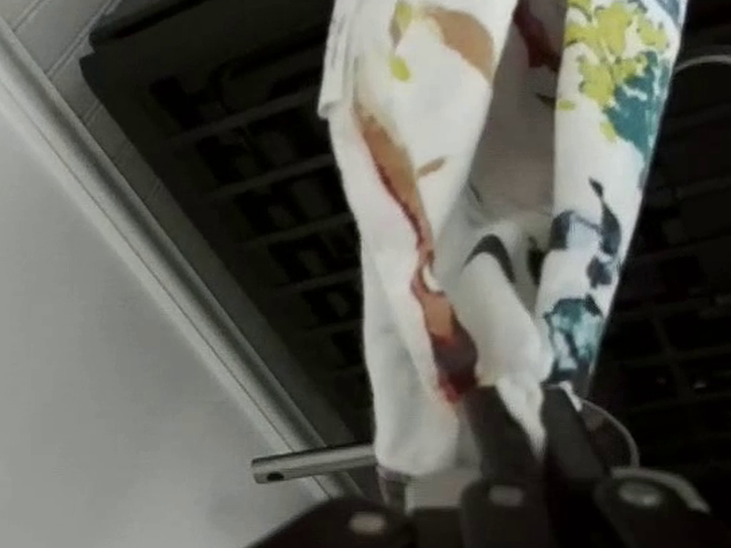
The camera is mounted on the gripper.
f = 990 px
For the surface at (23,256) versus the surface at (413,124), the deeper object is the surface at (23,256).
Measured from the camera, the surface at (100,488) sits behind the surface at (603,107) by 22 inches.
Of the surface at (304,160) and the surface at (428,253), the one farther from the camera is the surface at (304,160).
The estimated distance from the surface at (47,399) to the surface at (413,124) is 24 inches.
